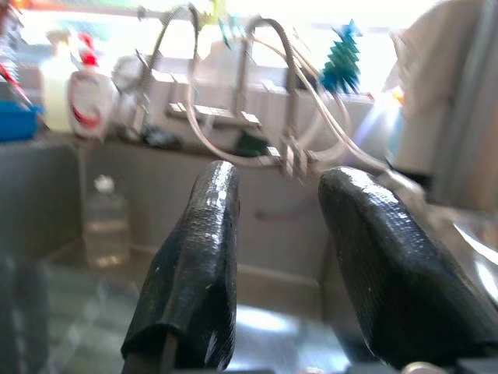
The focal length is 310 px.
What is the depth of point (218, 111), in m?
0.57
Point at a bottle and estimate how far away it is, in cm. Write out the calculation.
Pixel: (106, 225)
Opposite edges: (103, 175), (108, 265)
Size in the image = sqrt((108 - 103)^2 + (265 - 175)^2) = 90 px
Actual size ≈ 17.5 cm
Distance from the camera = focal length * actual size / size in the image = 310 * 17.5 / 90 = 60.3 cm
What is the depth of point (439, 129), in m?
0.41
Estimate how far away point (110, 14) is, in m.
0.63
